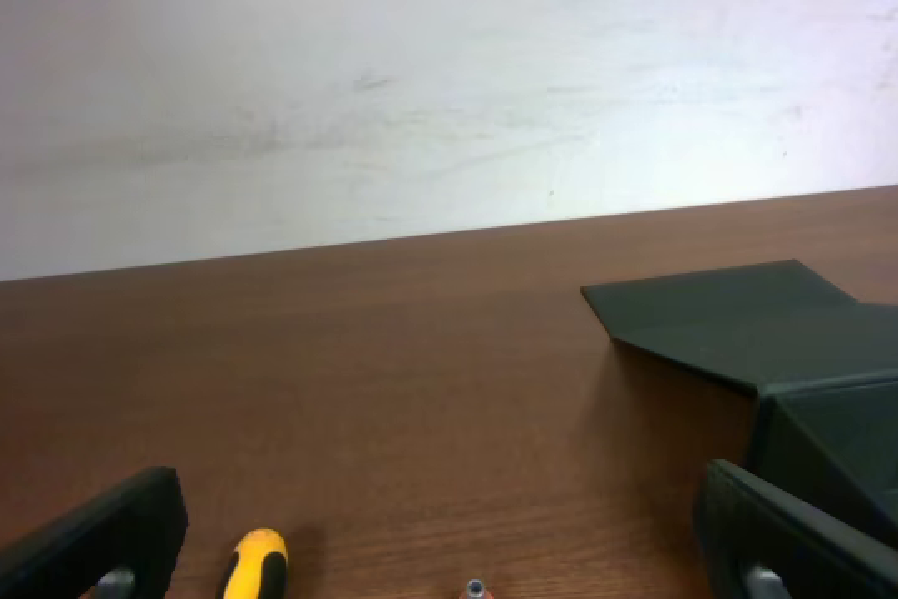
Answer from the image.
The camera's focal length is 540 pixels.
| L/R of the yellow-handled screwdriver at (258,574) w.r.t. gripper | Left. |
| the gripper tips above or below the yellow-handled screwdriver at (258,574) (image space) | Above. |
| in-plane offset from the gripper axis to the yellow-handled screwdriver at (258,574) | 8 centimetres left, 14 centimetres down. |
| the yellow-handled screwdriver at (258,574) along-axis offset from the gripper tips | 9 centimetres. |
